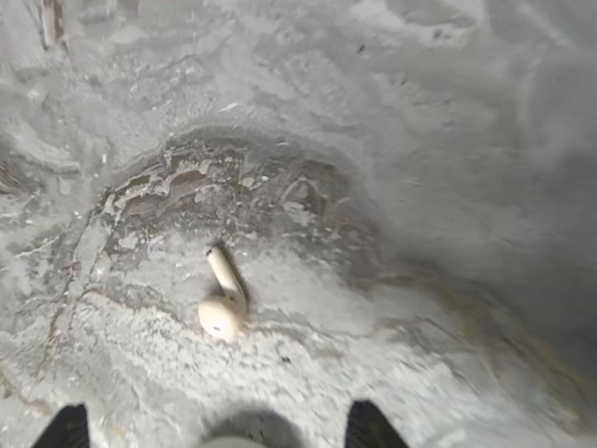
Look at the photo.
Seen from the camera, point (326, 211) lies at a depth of 198 millimetres.
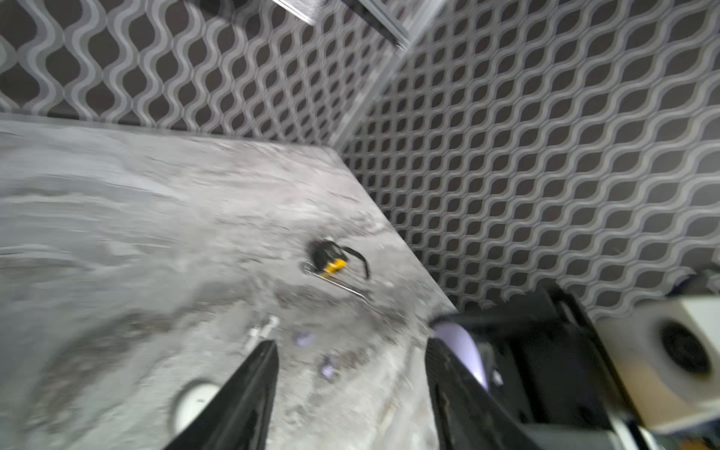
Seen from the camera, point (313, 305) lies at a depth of 448 millimetres.
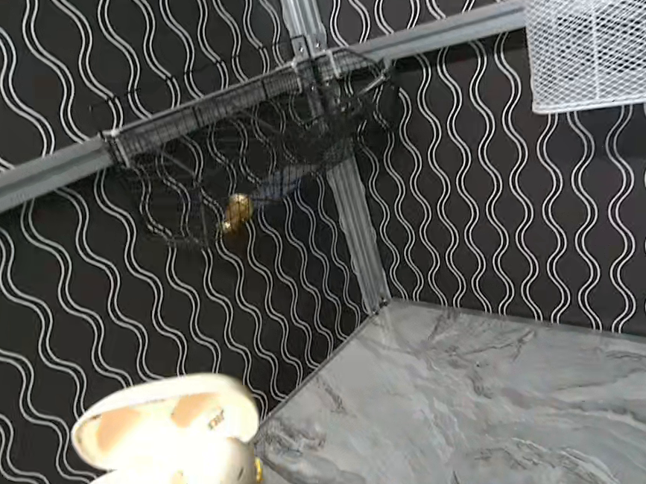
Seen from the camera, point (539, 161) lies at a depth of 654 millimetres.
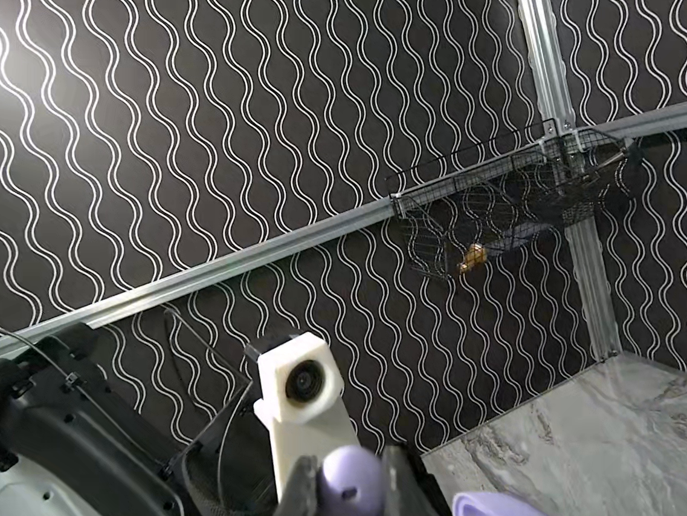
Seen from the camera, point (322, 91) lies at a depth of 640 millimetres.
